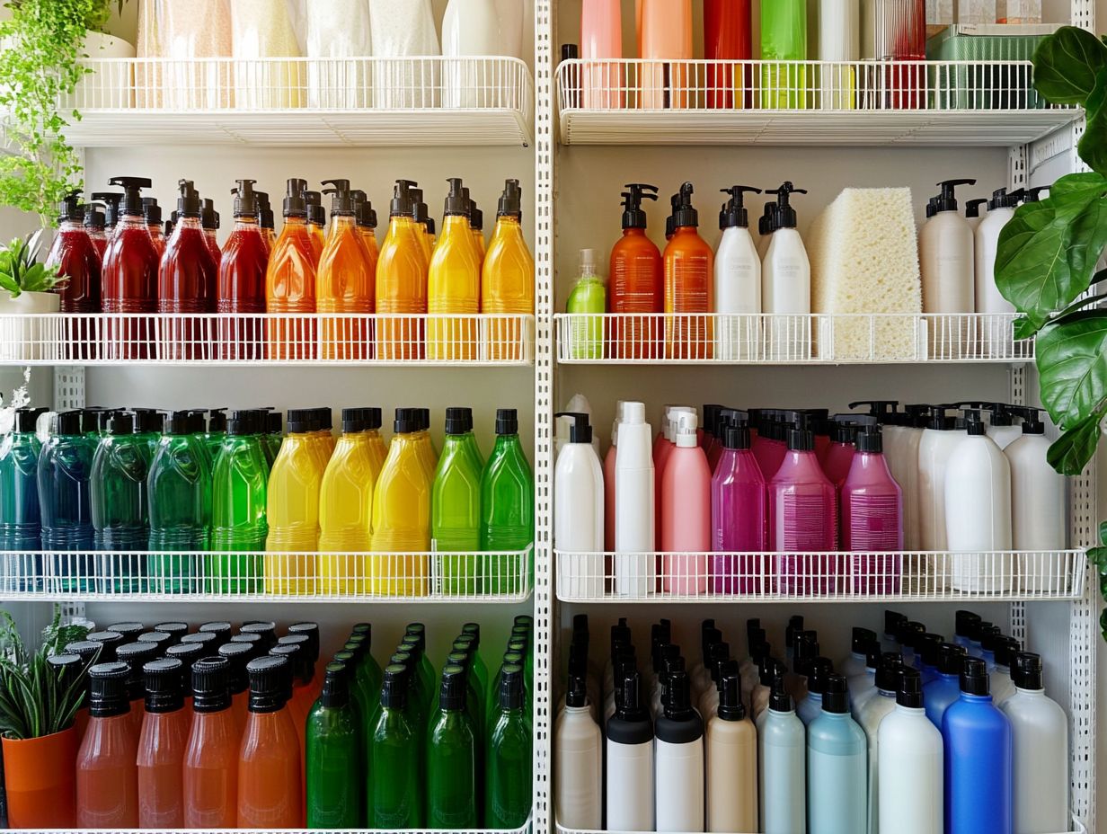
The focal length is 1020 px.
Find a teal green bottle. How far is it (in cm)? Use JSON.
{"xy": [239, 506], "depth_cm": 126.5}
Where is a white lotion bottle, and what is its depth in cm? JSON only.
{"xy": [634, 506], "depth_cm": 120.1}
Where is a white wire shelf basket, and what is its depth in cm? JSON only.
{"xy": [820, 577], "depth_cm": 120.4}
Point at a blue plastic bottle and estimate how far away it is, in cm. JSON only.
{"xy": [66, 501], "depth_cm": 125.5}
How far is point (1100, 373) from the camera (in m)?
1.089
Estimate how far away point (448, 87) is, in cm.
122.8
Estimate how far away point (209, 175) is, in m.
1.437
